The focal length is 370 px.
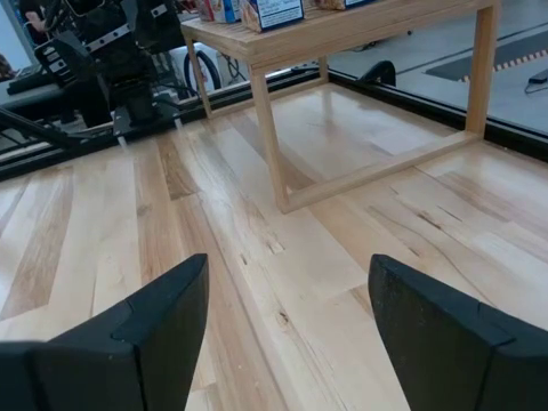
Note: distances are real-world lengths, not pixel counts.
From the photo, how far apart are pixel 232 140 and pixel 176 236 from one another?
0.245 meters

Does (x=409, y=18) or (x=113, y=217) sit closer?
(x=409, y=18)

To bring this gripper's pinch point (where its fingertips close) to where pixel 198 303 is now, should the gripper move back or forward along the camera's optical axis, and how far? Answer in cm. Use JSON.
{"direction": "back", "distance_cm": 2.1}

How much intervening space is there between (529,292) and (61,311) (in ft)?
1.229

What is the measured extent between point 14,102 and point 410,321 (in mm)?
1240

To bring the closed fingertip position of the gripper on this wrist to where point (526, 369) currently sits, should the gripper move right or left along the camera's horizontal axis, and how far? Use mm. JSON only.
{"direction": "right", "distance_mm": 31}

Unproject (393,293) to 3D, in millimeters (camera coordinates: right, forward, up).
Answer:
(29, 90, -21)

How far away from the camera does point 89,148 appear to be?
0.683 meters

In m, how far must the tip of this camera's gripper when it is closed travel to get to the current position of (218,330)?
0.175

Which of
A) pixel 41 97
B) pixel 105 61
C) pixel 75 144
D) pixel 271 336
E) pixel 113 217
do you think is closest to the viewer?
pixel 271 336

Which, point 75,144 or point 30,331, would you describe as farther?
point 75,144

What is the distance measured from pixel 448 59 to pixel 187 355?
3477 millimetres

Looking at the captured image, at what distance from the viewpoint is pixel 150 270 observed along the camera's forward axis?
13.60 inches

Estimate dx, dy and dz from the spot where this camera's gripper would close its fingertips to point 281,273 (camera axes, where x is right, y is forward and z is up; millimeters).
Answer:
(1, 194, -37)

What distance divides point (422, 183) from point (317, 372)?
23.6cm

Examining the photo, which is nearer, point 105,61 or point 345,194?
point 345,194

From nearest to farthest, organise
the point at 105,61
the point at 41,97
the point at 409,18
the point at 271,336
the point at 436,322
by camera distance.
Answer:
the point at 436,322
the point at 271,336
the point at 409,18
the point at 105,61
the point at 41,97

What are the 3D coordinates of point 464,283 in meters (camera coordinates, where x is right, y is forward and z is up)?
(0.135, 0.267, -0.056)

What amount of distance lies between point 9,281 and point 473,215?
18.51 inches

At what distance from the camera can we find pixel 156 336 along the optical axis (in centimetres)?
6.4

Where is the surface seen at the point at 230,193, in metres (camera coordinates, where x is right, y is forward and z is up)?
(-0.052, 0.431, 0.014)

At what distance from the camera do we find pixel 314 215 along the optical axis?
0.364 metres

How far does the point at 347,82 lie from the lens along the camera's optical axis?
0.706 meters

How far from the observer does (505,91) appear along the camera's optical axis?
2.648m

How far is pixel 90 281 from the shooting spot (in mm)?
351

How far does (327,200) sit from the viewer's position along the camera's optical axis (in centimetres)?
38.0

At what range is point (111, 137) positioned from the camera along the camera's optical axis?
68.9 centimetres
